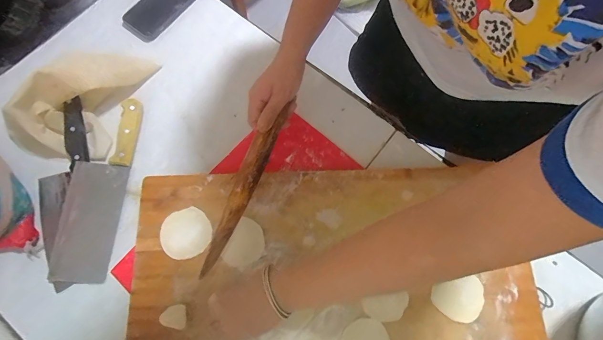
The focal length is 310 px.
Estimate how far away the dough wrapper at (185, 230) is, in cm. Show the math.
Endpoints: (188, 207), (187, 259)
Real size ≈ 7.5 cm
Apparent size = √((188 - 187)² + (259 - 207)²) = 52 px
Distance from the camera = focal length × real size / apparent size = 310 × 7.5 / 52 = 44.7 cm
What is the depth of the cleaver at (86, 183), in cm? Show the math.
Endpoints: (127, 99), (84, 284)
Real size ≈ 29.7 cm
Apparent size = √((127 - 84)² + (284 - 99)²) = 190 px
Distance from the camera = focal length × real size / apparent size = 310 × 29.7 / 190 = 48.5 cm
